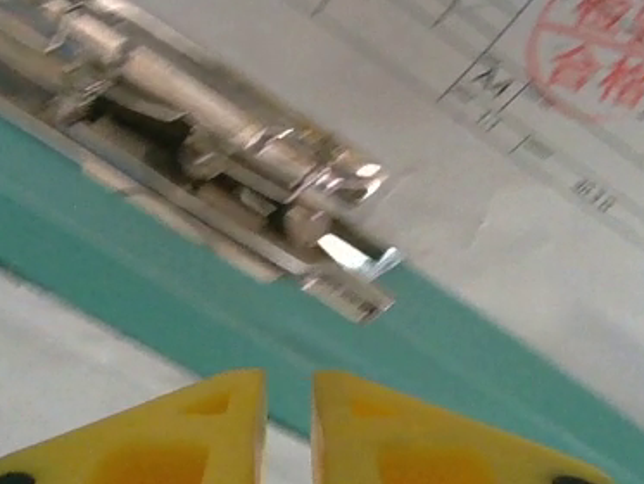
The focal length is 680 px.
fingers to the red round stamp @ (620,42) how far 7.3 centimeters
